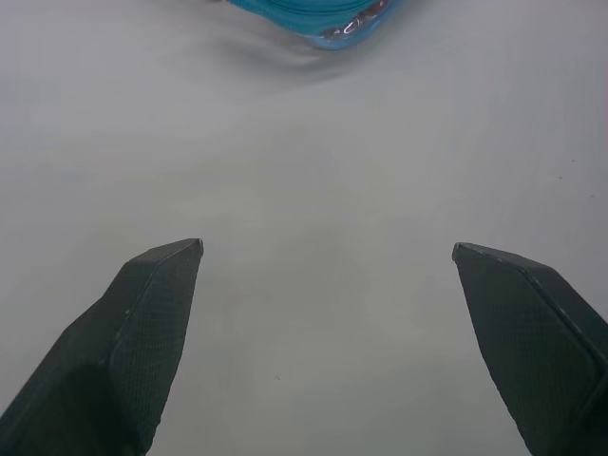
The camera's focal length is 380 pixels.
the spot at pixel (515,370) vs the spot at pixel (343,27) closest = spot at pixel (515,370)
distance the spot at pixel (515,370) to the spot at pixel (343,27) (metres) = 0.176
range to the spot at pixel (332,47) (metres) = 0.197
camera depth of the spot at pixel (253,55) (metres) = 0.203
